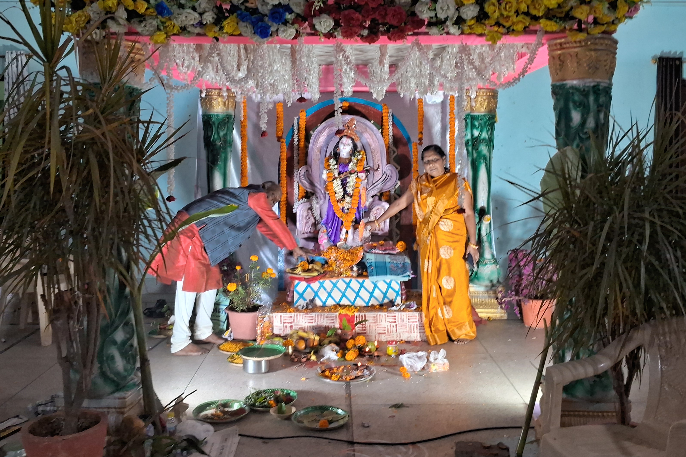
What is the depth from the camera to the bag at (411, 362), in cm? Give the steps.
Opposite edges: (399, 358), (427, 358)
Physical size parallel to the image plane ≈ 18.8 cm
Apparent size = 427 − 399 = 28 px
Focal length ≈ 660 px
Depth = focal length × physical size / apparent size = 660 × 18.8 / 28 = 443.1 cm
